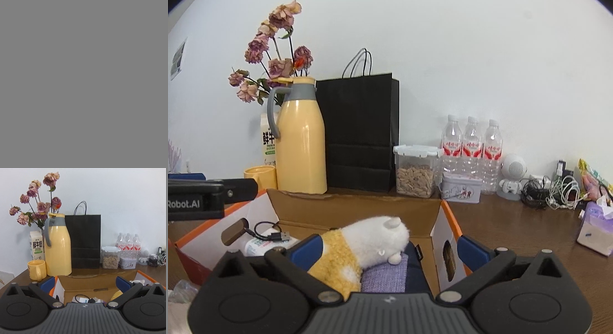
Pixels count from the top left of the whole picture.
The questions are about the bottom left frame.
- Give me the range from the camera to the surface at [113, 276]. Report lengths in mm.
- 340 millimetres
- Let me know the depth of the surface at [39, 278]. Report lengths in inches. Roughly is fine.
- 15 inches
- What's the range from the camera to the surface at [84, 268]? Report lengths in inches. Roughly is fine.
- 23 inches
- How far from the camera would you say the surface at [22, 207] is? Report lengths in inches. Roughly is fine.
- 25 inches
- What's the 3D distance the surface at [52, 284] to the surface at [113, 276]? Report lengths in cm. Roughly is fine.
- 27 centimetres
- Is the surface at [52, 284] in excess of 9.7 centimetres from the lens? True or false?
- true
